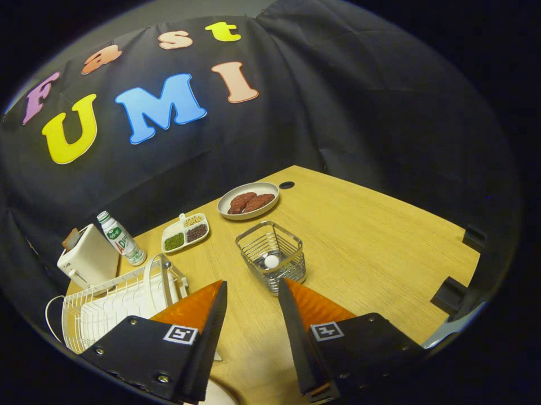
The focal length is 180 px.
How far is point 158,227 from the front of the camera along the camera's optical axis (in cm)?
57.2

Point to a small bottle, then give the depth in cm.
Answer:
(120, 239), 33.5 cm

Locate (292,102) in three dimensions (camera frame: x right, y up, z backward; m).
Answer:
(0.130, 0.617, -0.848)

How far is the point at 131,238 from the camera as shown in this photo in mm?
375

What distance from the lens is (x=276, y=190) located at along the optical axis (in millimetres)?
547

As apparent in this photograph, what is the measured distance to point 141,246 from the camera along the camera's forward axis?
1.558ft

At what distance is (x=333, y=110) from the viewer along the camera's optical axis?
75.5cm

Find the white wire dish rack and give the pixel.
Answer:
(112, 309)

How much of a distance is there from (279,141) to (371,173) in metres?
0.490

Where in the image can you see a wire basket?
(271, 256)

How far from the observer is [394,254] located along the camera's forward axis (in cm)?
25.8

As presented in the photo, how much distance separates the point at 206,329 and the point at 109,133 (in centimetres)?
82.7

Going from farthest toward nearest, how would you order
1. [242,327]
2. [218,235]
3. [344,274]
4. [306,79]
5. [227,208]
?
1. [306,79]
2. [227,208]
3. [218,235]
4. [344,274]
5. [242,327]

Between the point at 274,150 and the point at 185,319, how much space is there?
90.8 cm

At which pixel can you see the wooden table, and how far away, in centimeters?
(366,247), 29.6 centimeters

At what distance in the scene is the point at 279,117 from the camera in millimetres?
858

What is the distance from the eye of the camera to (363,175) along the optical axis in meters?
0.812

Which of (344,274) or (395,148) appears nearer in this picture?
(344,274)

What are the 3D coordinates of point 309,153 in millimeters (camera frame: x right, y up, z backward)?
(211, 304, -948)

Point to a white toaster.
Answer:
(87, 262)

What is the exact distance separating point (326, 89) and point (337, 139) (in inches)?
11.84

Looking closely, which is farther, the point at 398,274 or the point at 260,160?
the point at 260,160
